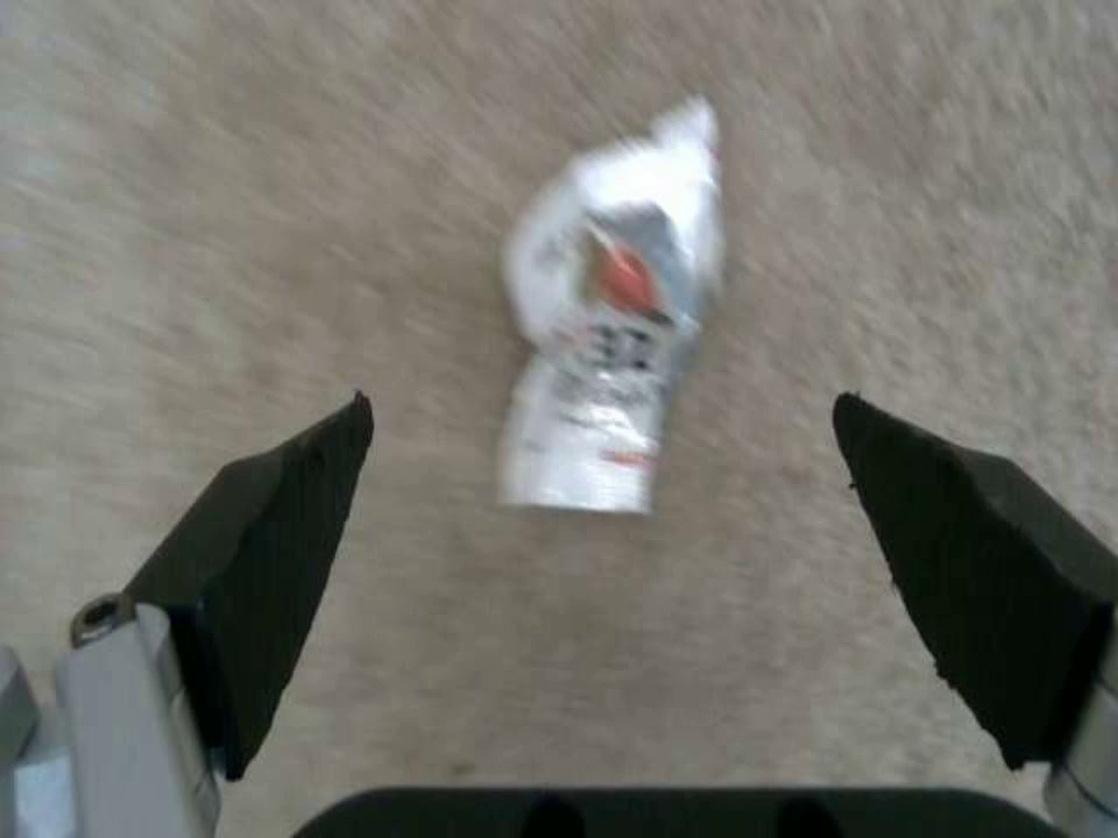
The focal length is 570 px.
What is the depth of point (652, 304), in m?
0.17
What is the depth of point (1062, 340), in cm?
16.9
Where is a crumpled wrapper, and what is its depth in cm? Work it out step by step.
Pixel: (613, 319)
Edge pixels: (510, 302), (708, 306)
Apparent span = sqrt((708 - 510)^2 + (306 - 302)^2) = 198 px
True span: about 6.4 cm
Depth = focal length * true span / apparent span = 570 * 6.4 / 198 = 18.4 cm
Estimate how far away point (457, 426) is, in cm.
19.1
